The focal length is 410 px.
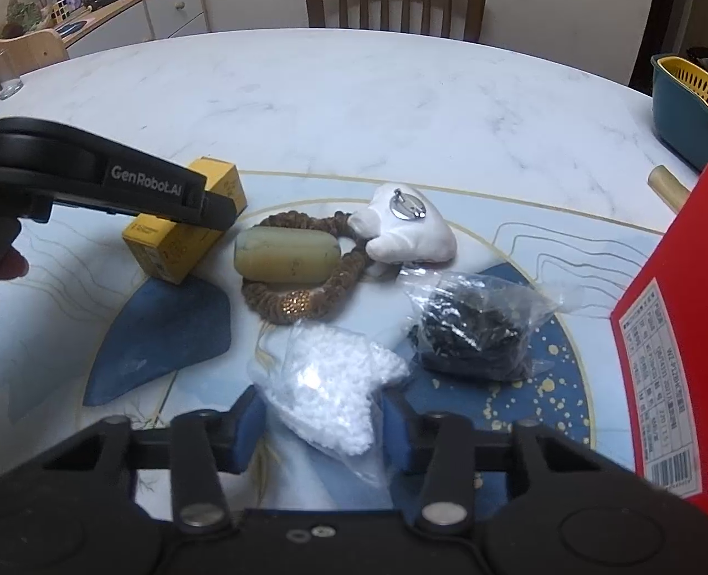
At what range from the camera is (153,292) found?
8.24 inches

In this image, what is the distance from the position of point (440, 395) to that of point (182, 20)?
1137mm

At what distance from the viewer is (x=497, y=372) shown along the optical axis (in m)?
0.161

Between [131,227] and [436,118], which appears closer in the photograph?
[131,227]

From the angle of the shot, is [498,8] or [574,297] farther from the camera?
[498,8]

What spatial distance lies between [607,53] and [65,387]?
139.0 centimetres

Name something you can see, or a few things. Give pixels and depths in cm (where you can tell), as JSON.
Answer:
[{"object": "red carton", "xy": [705, 364]}, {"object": "olive cylinder", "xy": [287, 256], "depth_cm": 19.1}, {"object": "brown braided ring", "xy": [303, 298]}, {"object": "white pouch", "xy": [408, 234], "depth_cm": 19.9}]

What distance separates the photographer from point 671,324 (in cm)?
14.1

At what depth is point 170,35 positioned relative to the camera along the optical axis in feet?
2.724

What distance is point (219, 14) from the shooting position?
986mm

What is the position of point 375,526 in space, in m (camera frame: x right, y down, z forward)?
(0.004, 0.036, 0.055)

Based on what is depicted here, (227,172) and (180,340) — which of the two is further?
(227,172)

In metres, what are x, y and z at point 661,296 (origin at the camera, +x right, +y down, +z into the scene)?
(0.142, 0.003, 0.151)

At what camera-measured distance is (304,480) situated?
15.3 centimetres

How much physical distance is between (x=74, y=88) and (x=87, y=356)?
0.436 m

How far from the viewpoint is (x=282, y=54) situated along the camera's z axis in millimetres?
397

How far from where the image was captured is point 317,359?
0.143m
